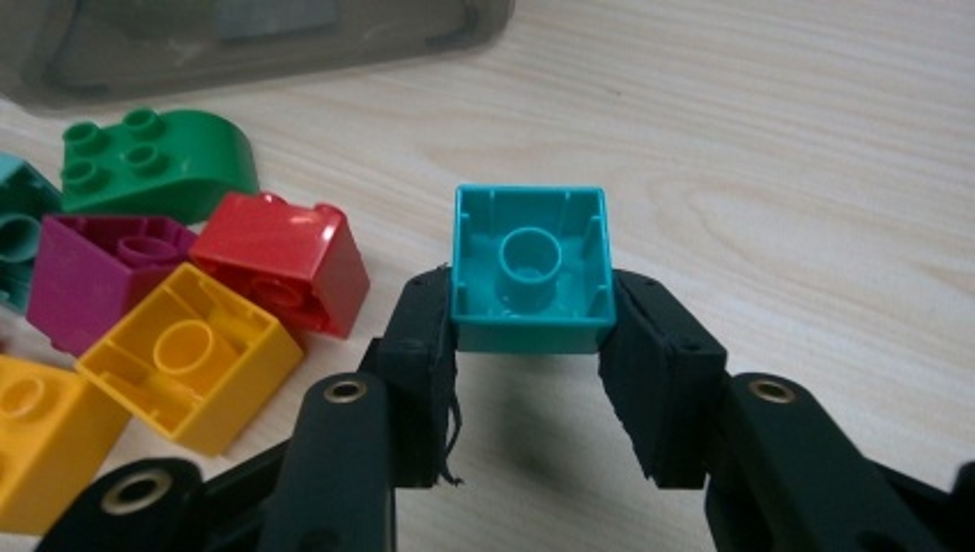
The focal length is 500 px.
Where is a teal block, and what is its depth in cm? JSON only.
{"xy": [532, 307], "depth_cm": 9.6}
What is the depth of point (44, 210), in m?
0.140
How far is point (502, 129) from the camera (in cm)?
18.1
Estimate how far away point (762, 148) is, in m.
0.176
